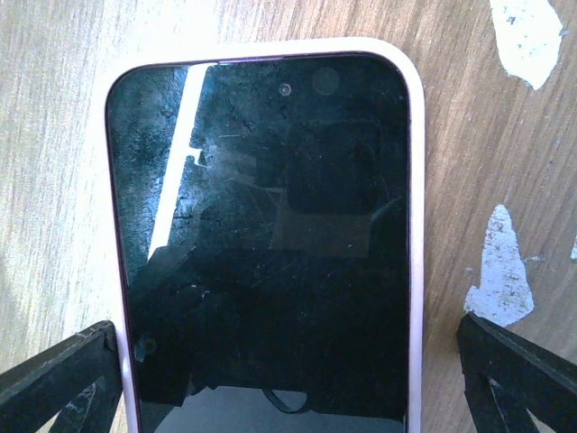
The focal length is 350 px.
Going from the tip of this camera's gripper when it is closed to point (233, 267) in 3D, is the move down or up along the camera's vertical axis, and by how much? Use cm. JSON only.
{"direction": "up", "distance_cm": 2.0}

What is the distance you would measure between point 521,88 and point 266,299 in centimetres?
8.3

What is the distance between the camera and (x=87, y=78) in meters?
0.090

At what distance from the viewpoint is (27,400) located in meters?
0.062

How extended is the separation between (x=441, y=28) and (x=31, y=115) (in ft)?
0.351

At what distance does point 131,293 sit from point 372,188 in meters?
0.070

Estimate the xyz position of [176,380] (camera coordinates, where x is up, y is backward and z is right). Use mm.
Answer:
(-45, -97, -32)

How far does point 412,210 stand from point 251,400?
6.7 centimetres

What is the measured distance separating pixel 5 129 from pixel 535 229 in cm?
14.2

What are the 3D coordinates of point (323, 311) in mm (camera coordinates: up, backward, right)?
(-24, -92, 9)

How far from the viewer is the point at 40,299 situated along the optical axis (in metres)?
0.099

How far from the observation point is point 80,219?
0.313 feet

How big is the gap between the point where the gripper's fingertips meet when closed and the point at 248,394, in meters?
0.020

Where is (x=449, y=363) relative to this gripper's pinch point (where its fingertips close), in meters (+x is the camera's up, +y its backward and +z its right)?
(-0.008, -0.002, 0.044)

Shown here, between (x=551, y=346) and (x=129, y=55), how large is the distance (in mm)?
136

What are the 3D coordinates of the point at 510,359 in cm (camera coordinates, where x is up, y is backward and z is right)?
(-3.0, -7.3, 4.6)

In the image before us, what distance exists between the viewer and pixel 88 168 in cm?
9.3

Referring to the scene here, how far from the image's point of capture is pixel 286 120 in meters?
0.086

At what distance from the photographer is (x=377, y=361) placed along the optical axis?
0.093m

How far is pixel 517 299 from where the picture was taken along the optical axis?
0.094 meters

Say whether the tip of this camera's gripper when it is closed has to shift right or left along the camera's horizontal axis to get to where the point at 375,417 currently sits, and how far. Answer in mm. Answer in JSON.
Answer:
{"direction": "right", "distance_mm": 23}

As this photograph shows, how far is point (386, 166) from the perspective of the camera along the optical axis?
0.086 meters
